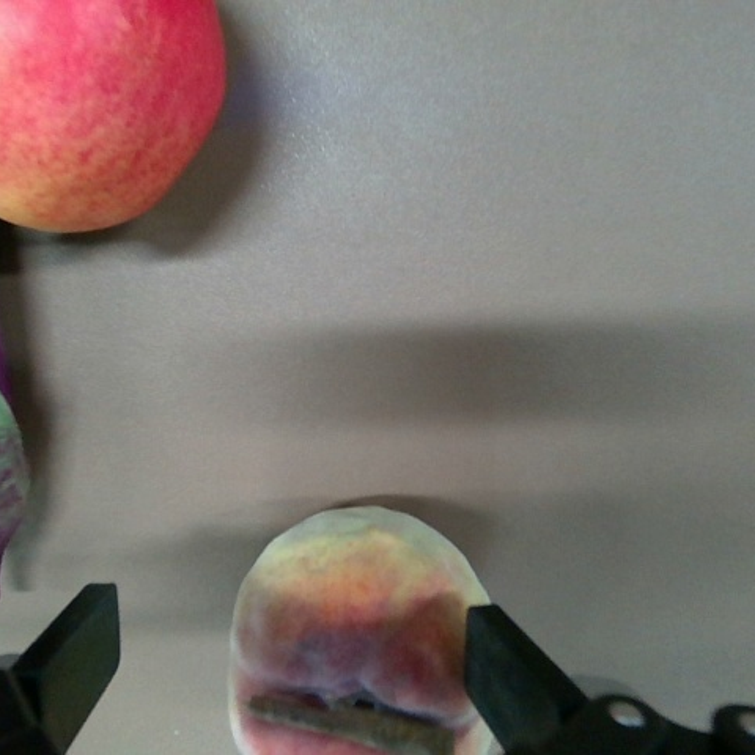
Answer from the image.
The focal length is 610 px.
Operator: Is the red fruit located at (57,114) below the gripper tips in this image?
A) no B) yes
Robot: A
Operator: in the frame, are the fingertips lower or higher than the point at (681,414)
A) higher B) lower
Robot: B
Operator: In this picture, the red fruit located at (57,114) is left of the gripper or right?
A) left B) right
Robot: A
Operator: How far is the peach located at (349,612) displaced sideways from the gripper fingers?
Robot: Right: 1.3 centimeters.
